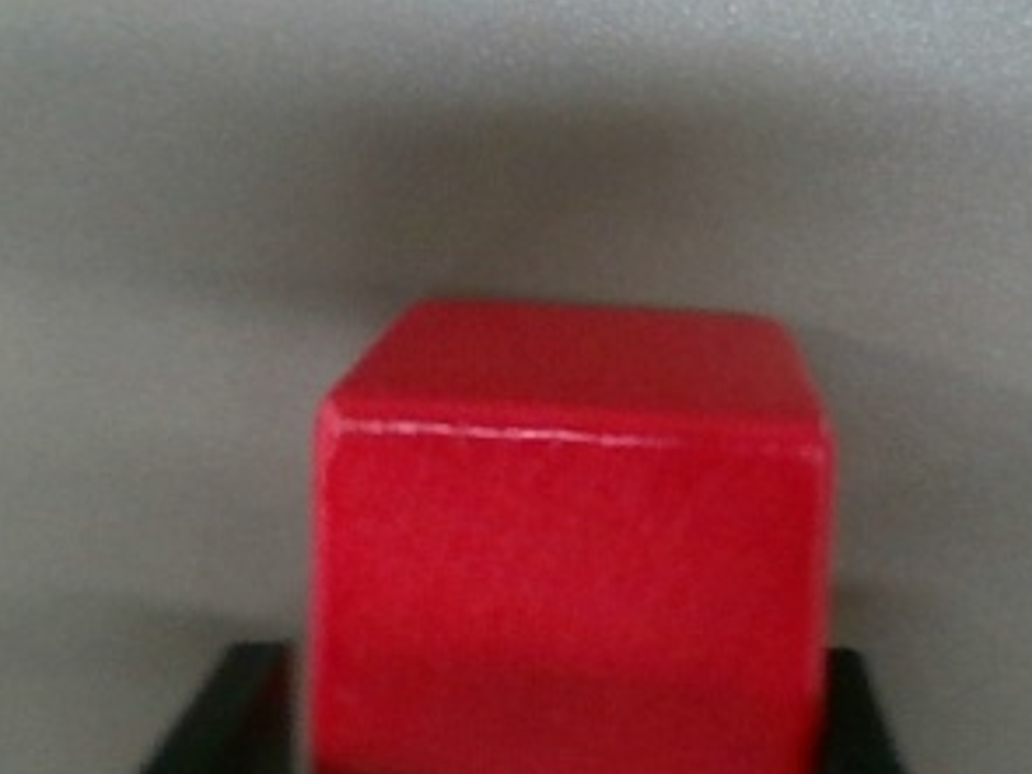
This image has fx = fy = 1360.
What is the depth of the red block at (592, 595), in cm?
13.1
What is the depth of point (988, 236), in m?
0.170
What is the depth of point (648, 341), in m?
0.157
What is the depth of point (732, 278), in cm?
17.1
